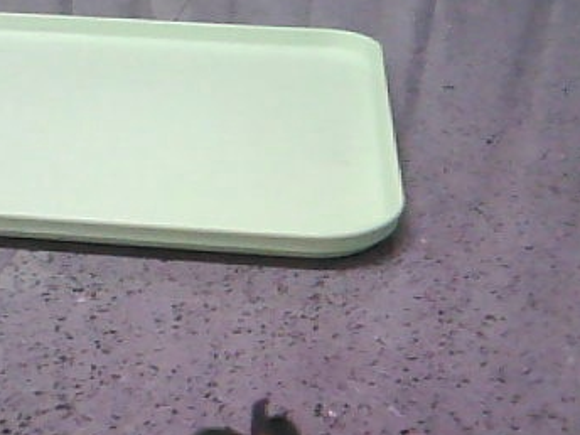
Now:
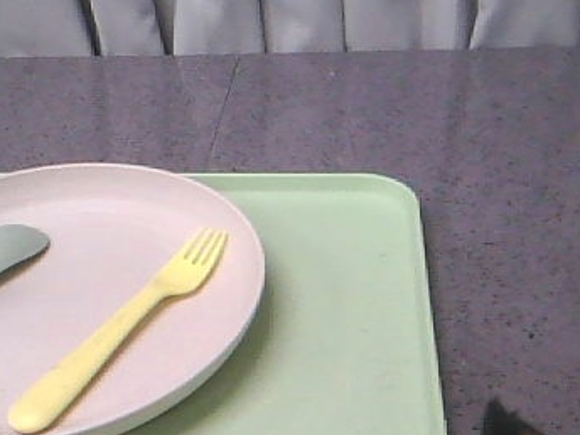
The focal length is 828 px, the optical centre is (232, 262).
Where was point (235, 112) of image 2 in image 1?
[201, 2]
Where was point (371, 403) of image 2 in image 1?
[324, 173]
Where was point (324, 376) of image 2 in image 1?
[277, 155]
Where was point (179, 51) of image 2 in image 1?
out of view
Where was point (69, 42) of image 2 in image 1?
out of view
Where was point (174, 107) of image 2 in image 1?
out of view
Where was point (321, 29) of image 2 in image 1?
out of view
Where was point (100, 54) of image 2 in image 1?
out of view
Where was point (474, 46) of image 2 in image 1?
out of view
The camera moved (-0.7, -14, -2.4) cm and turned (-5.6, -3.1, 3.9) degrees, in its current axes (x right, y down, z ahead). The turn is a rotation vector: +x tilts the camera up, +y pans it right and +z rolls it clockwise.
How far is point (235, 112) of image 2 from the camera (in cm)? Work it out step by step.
Match in image 1: (201, 2)
Lens distortion: small
Corrected for the turn = (201, 2) rotated by (5.6, 3.1, -3.9) degrees = (224, -88)
Disparity in y = -88 - 112 = -200 px
Pixels from centre = -88 - 262 = -350 px
Depth = (focal length * move down - pixels from centre * move ahead) / disparity = (828 * (-14) - (-350) * (-2.4)) / (-200) = (-11592 - 840) / (-200) = -12432 / (-200) = 62.2 cm
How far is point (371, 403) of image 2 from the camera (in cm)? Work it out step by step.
Match in image 1: (324, 173)
Lens distortion: small
Corrected for the turn = (324, 173) rotated by (5.6, 3.1, -3.9) degrees = (362, 81)
Disparity in y = 81 - 403 = -322 px
Pixels from centre = 81 - 262 = -181 px
Depth = (focal length * move down - pixels from centre * move ahead) / disparity = (828 * (-14) - (-181) * (-2.4)) / (-322) = (-11592 - 434.4) / (-322) = -12026.4 / (-322) = 37.3 cm
